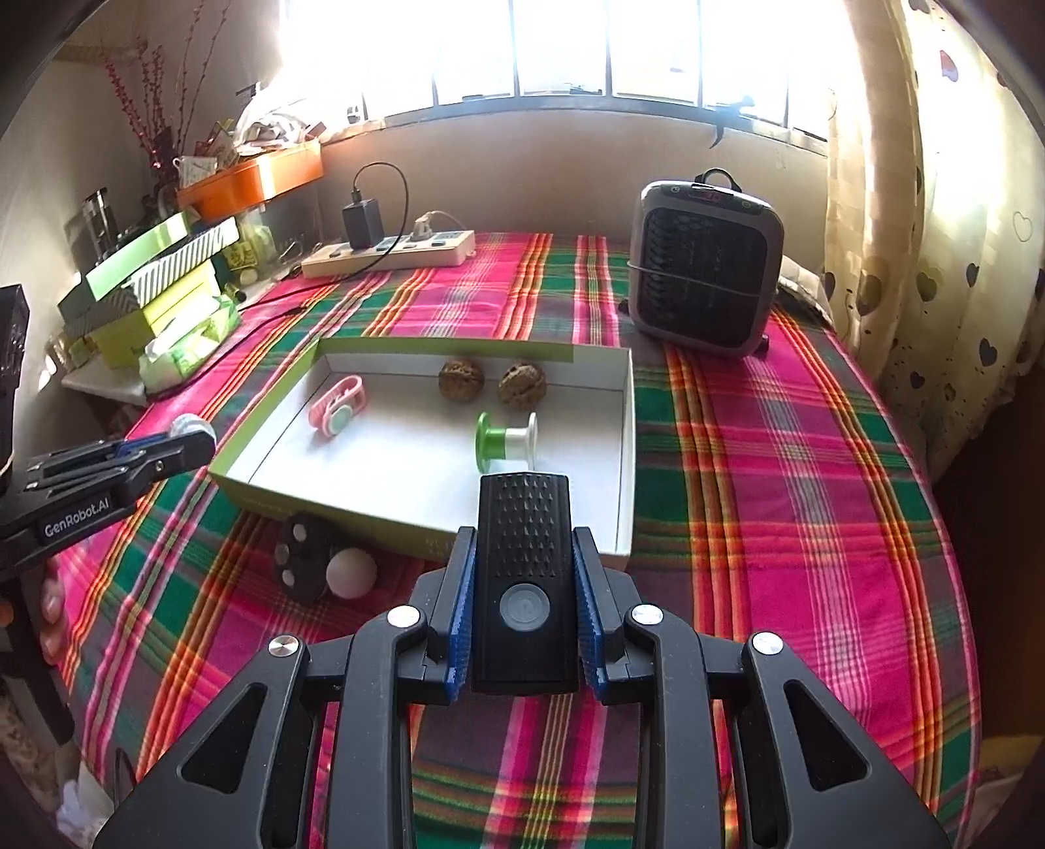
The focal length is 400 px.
Can you tell me which is farther away, the round grey button or the white ball? That's the white ball.
